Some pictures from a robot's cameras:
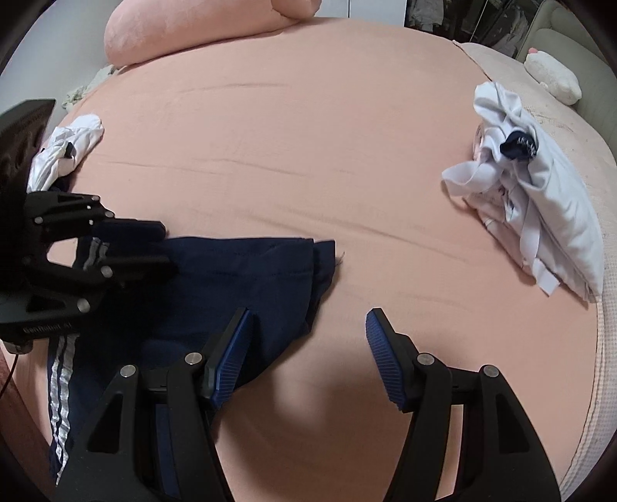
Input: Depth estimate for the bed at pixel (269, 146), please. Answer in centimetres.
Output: 19.1
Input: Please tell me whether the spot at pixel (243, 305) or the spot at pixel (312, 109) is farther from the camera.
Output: spot at pixel (312, 109)
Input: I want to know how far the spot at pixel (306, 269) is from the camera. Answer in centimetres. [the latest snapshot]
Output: 13.1
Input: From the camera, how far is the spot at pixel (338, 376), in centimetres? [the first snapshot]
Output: 11.7
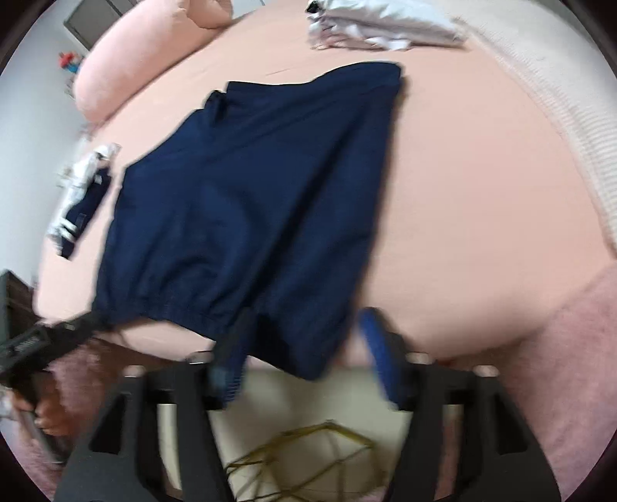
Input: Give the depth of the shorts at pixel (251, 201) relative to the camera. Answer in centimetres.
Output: 14.7
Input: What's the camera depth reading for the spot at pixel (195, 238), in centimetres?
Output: 15.0
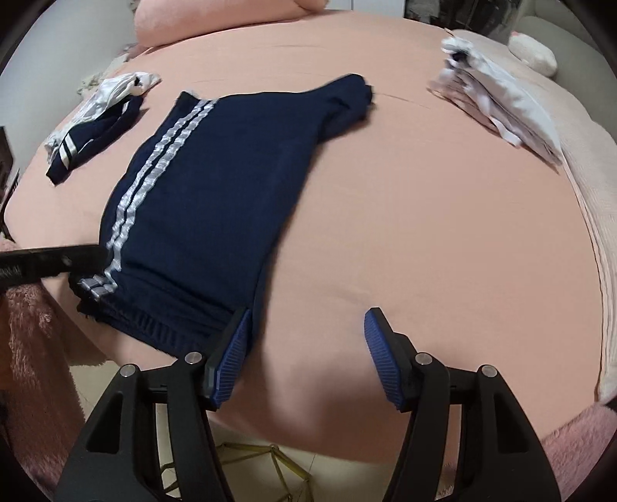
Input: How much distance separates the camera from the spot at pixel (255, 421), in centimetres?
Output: 10.6
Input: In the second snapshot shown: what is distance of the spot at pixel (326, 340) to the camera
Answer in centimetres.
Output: 11.1
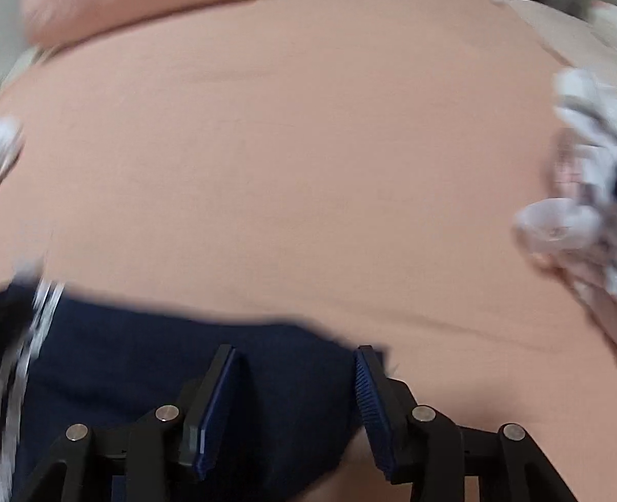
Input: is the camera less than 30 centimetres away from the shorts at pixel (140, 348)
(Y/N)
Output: Y.
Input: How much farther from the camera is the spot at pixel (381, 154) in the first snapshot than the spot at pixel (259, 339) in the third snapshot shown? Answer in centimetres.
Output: 6.0
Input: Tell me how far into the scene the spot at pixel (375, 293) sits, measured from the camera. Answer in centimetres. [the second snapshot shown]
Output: 11.5
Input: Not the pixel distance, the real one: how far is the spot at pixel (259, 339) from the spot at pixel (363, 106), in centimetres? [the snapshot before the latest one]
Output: 21.9
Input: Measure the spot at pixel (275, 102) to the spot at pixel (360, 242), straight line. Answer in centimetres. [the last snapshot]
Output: 17.2
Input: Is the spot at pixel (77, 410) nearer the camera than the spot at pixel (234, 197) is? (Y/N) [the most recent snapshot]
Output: Y.
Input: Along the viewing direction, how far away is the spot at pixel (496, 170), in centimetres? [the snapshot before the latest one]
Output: 17.7
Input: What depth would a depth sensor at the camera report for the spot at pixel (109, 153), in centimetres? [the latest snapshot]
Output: 25.0
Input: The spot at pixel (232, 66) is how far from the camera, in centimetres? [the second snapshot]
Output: 31.1
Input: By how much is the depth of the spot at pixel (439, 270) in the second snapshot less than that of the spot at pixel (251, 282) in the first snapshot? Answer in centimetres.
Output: 2.5
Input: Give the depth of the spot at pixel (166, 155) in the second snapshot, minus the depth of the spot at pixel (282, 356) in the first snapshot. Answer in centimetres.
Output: 9.4
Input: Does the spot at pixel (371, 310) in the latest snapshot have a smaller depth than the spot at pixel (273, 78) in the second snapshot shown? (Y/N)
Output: Y.
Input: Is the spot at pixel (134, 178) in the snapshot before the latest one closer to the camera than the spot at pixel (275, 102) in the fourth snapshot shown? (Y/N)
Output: Y.
